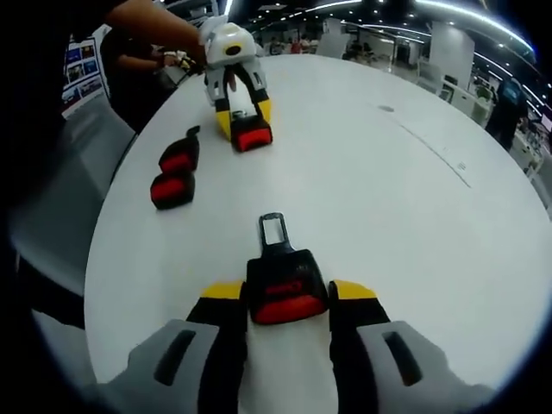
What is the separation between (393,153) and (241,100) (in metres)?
0.376

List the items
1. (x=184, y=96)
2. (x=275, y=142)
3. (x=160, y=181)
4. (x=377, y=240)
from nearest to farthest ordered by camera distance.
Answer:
(x=377, y=240)
(x=160, y=181)
(x=275, y=142)
(x=184, y=96)

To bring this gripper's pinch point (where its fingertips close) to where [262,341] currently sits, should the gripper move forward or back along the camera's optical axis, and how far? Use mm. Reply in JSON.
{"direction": "back", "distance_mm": 24}

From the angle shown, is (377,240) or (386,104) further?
(386,104)

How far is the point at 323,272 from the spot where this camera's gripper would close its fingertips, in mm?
31

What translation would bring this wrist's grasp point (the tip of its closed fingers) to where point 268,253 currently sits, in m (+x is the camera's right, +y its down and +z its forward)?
(-0.013, -0.027, 0.006)

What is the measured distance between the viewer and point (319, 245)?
0.489 ft

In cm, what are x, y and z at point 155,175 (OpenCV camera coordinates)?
(-19.7, -4.7, 23.5)

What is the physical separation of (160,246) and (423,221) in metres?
0.277

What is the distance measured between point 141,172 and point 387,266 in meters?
0.373

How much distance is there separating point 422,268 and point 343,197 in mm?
108

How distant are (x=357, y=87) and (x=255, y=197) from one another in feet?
1.759

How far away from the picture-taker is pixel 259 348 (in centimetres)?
9.9

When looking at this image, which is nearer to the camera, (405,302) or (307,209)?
(405,302)

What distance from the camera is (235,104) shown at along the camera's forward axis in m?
0.386

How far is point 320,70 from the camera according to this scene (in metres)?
0.625

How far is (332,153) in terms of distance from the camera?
232mm

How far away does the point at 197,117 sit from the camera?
1.206 ft

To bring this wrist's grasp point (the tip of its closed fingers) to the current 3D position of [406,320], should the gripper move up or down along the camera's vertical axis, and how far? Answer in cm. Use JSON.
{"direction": "down", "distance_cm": 2.8}

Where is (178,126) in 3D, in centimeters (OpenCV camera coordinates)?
(-24.4, -18.7, 35.2)

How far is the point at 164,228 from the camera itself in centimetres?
16.9

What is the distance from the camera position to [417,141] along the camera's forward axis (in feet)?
0.855

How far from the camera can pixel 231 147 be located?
258mm

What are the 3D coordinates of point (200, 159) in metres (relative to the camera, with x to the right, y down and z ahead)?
(-0.119, -0.069, 0.246)

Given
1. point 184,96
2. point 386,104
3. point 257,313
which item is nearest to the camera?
point 257,313

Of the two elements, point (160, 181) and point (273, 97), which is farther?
point (273, 97)

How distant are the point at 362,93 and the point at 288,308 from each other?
1.827 ft
